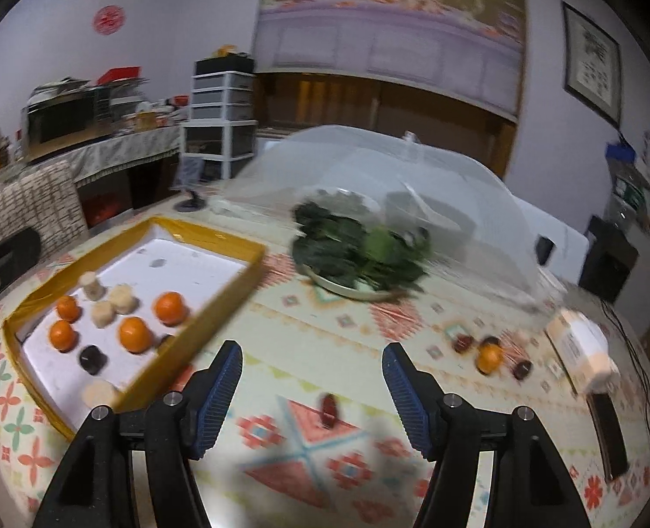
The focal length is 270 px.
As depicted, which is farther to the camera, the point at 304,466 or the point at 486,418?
the point at 304,466

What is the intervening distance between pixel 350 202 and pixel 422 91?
3.611 ft

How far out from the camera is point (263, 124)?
1541mm

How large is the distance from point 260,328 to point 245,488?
0.558 feet

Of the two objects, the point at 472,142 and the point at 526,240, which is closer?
the point at 526,240

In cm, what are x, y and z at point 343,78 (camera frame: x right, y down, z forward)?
(12.0, -109.5, 130.6)

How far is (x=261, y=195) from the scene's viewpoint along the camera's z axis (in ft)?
1.76

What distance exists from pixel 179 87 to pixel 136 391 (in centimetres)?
214.5

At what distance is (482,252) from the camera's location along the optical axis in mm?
411

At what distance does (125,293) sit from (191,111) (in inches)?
60.01

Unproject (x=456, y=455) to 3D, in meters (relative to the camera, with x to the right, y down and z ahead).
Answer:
(0.035, 0.048, 0.050)

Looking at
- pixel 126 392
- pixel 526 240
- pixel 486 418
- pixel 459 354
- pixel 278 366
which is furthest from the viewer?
pixel 526 240

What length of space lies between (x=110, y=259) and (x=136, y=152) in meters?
1.21

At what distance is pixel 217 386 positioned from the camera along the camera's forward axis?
3.06 inches

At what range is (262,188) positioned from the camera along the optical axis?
0.54 metres

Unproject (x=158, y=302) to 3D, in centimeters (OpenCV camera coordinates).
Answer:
(-17.4, 3.9, 24.0)

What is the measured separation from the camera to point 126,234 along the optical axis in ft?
1.09

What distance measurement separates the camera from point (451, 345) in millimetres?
294

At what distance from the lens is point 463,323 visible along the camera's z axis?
1.095 feet

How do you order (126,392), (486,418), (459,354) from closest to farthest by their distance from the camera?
(486,418) → (126,392) → (459,354)

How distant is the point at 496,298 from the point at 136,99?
78.61 inches

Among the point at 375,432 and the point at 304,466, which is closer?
the point at 304,466

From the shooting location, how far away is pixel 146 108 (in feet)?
3.72
